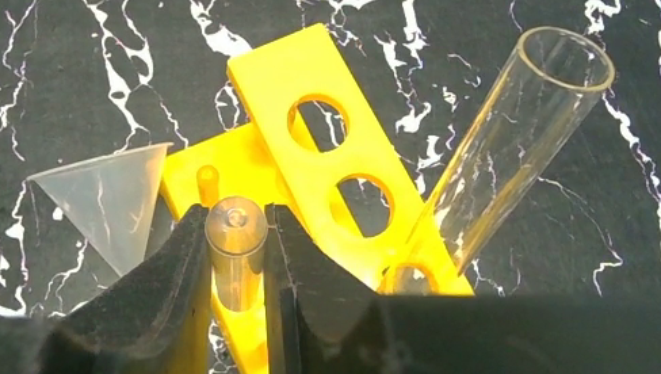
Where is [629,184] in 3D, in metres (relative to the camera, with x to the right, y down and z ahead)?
(0.149, -0.002, 0.321)

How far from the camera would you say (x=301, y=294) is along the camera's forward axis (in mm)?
88

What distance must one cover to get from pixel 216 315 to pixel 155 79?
4.82 inches

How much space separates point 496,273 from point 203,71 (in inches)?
6.89

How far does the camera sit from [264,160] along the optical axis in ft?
0.897

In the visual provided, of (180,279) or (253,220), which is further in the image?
(253,220)

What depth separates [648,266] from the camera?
0.311m

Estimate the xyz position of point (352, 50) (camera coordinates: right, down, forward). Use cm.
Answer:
(1.1, -7.3, 31.5)

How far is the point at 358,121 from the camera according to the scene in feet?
0.675

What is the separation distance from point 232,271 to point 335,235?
0.064 m

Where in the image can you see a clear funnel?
[111, 197]

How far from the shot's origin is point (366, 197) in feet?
0.966

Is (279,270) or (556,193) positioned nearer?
(279,270)

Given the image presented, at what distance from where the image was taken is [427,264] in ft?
0.610

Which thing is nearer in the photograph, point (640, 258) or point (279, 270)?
point (279, 270)

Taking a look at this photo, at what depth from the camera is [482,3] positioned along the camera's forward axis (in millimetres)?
336

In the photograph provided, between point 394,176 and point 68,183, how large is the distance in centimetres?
16.0

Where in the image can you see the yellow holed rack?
(267, 81)

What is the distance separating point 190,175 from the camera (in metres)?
0.267

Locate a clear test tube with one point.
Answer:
(236, 231)
